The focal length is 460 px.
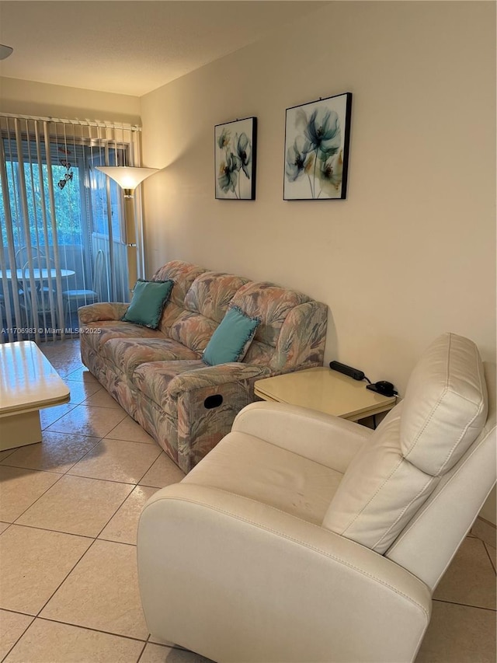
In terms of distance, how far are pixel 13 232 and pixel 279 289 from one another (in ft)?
9.92

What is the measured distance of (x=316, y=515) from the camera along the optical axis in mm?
1479

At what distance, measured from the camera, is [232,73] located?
3389mm

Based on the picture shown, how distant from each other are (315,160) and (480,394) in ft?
6.41

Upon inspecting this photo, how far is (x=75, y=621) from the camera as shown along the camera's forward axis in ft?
5.25

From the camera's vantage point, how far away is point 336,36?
2486mm

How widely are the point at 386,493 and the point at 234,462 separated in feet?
2.32

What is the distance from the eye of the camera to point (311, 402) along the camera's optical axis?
2.25m

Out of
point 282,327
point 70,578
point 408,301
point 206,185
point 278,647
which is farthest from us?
point 206,185

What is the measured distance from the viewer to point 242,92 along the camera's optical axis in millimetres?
3311

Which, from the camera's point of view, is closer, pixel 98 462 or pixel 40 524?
pixel 40 524

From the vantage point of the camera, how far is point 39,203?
4.55m

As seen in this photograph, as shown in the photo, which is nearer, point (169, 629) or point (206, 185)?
point (169, 629)

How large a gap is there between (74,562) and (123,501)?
41 centimetres

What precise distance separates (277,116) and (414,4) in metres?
1.09

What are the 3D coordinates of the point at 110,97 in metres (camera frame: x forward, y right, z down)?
(4.73, -1.40, -2.38)

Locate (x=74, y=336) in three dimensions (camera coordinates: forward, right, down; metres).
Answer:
(4.96, -1.87, 0.05)

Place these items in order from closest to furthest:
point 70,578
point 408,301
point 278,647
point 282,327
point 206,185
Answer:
point 278,647 < point 70,578 < point 408,301 < point 282,327 < point 206,185

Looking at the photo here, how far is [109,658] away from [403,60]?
2.65m

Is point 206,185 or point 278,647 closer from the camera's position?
point 278,647

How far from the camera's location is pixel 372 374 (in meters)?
2.53

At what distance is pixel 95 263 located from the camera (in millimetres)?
5008

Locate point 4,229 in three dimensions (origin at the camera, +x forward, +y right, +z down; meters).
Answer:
(4.41, -2.32, -0.97)
